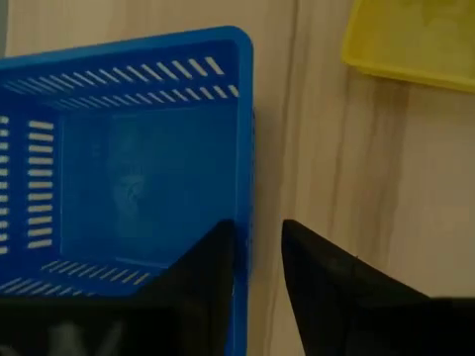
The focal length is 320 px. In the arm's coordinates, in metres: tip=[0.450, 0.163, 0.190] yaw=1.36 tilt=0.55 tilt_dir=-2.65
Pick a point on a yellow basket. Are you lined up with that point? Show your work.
Yellow basket: at (463, 44)
Going straight down, the gripper lands at: (324, 215)
Offset right in the picture: about 0.109 m
Offset up in the picture: about 0.133 m
Picture right, in the arm's axes = (cos(yaw), sin(yaw)) = (cos(1.36), sin(1.36)) = (0.209, 0.978)
Picture up, in the arm's axes = (-sin(yaw), cos(yaw)) = (-0.978, 0.209)
Move = offset right * picture right + offset up * picture up = 0.109 * (0.209, 0.978) + 0.133 * (-0.978, 0.209) = (-0.107, 0.134) m
New position = tip + move = (0.450, 0.163) + (-0.107, 0.134) = (0.343, 0.297) m
Distance to move = sqrt((-0.107)^2 + 0.134^2) = 0.171 m
Lined up (within 0.02 m)? 0.171 >= 0.02, so no
